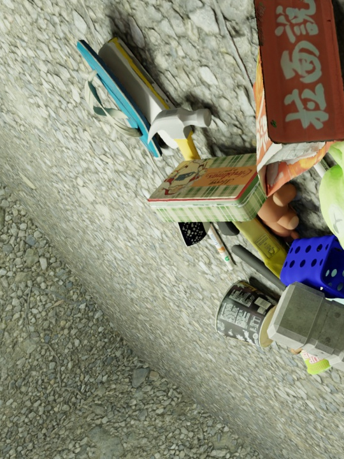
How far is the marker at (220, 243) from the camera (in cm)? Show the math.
Edges: (208, 225), (233, 268)
Real span across the view ≈ 10.9 cm
Span in the image = √((233 − 208)² + (268 − 225)²) = 50 px
Focal length ≈ 580 px
Depth = focal length × real span ÷ span in the image = 580 × 10.9 ÷ 50 = 126.4 cm
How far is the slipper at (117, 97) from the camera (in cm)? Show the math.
Edges: (82, 40), (160, 155)
Real span across the view ≈ 24.7 cm
Span in the image = √((160 − 82)² + (155 − 40)²) = 139 px
Depth = focal length × real span ÷ span in the image = 580 × 24.7 ÷ 139 = 103.1 cm
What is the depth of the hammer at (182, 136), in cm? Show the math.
Edges: (198, 109), (185, 239)
Real span across the view ≈ 23.6 cm
Span in the image = √((198 − 185)² + (239 − 109)²) = 131 px
Depth = focal length × real span ÷ span in the image = 580 × 23.6 ÷ 131 = 104.5 cm
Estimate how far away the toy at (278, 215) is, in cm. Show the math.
Edges: (287, 183), (287, 240)
Real span across the view ≈ 9.3 cm
Span in the image = 240 − 183 = 57 px
Depth = focal length × real span ÷ span in the image = 580 × 9.3 ÷ 57 = 94.6 cm
